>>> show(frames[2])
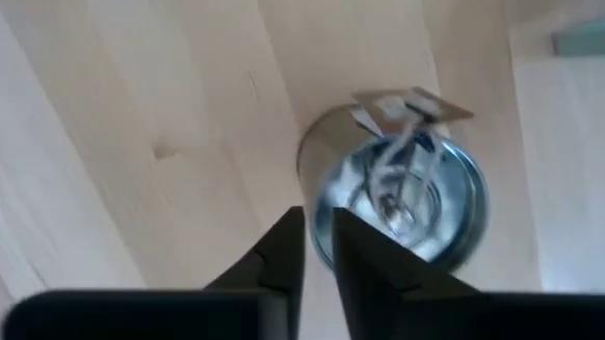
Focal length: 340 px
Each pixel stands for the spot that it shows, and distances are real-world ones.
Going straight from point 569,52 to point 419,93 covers 91 millimeters.
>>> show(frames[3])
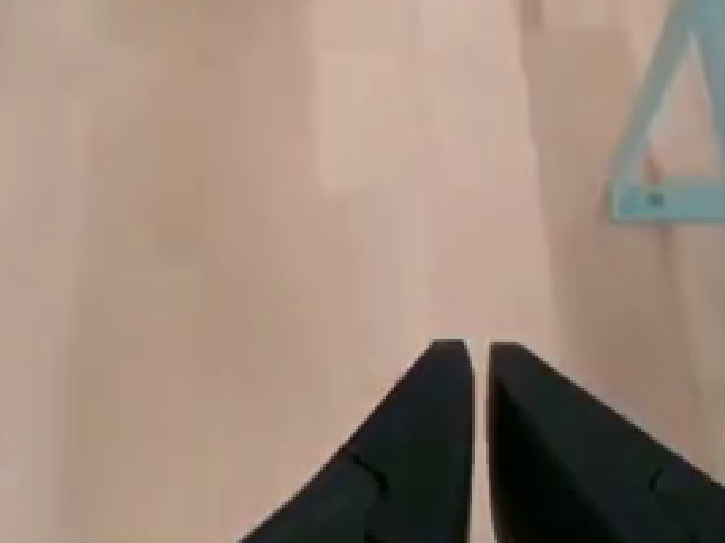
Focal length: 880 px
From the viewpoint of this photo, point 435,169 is 373 millimeters away.
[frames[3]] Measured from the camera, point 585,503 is 69 millimeters away.
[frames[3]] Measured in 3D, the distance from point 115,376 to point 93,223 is 66 millimeters.
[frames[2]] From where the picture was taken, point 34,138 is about 208 millimeters away.
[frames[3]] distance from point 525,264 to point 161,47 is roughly 191 millimeters
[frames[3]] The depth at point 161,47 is 400 millimeters.
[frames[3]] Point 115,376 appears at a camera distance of 340 millimeters.
